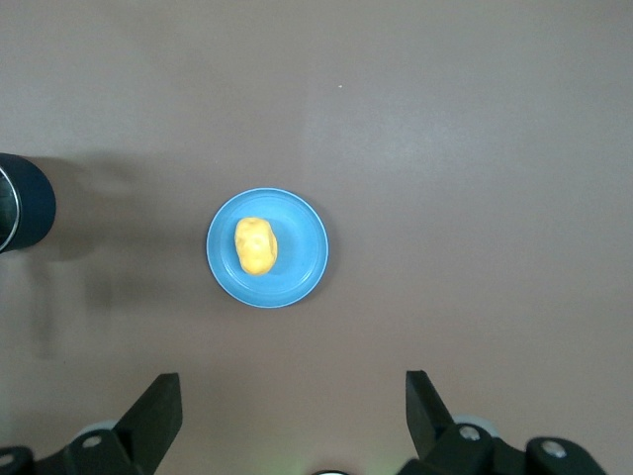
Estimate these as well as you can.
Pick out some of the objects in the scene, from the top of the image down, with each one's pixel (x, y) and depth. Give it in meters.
dark blue cup: [28, 203], 0.576 m
yellow potato: [256, 246], 0.584 m
blue plate: [301, 263], 0.640 m

